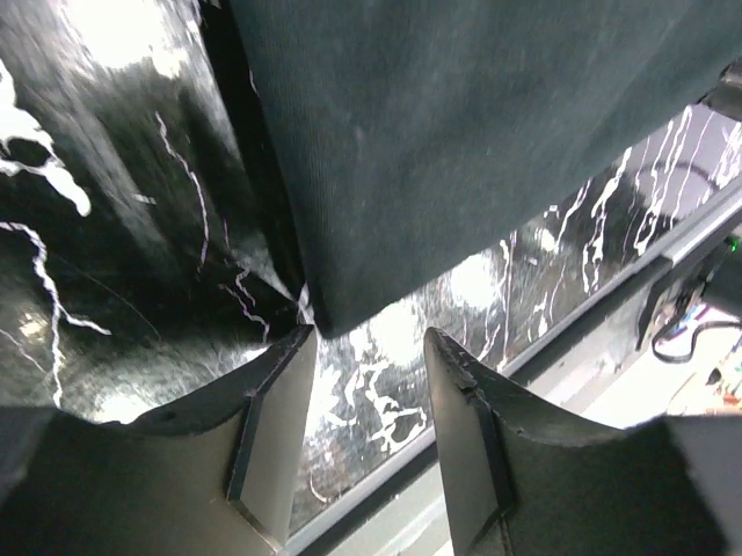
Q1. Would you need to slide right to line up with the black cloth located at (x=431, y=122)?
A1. yes

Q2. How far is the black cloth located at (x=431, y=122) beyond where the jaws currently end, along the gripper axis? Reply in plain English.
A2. Depth-wise, along the approach, the black cloth located at (x=431, y=122) lies in front of the fingers by 4.0 cm.

